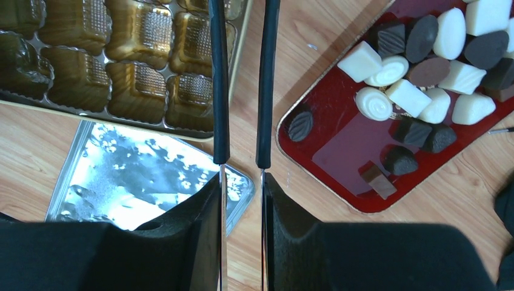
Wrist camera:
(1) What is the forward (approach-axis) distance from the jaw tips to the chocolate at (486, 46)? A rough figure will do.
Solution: About 13 cm.
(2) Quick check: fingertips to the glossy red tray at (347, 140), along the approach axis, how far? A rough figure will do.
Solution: About 10 cm, forward only.
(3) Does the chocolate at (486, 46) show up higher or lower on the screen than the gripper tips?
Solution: The chocolate at (486, 46) is higher in the picture.
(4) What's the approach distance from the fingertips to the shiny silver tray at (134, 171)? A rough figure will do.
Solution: About 7 cm.
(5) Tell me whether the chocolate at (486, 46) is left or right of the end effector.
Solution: The chocolate at (486, 46)? right.
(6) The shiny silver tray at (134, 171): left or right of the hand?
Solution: Left for the shiny silver tray at (134, 171).
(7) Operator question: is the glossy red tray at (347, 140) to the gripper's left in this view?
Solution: no
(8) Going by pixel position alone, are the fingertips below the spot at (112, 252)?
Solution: No.
